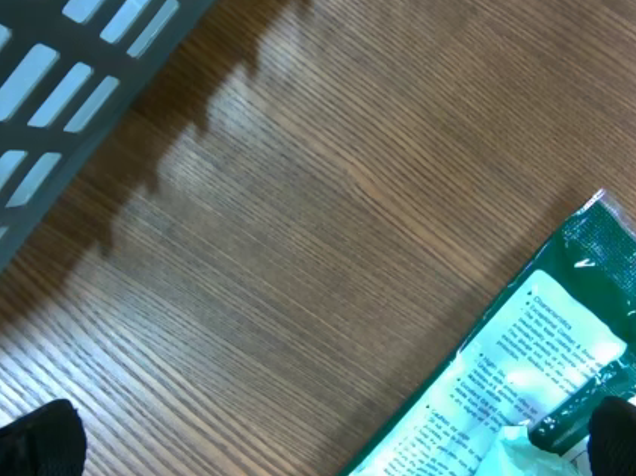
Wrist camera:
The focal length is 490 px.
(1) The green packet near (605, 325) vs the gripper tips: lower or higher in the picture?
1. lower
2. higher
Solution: 2.
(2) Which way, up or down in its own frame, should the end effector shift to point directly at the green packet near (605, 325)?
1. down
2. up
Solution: 1.
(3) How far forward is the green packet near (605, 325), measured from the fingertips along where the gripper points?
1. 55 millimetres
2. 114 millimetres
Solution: 2.
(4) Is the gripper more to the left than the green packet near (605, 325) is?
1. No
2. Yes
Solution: 2.
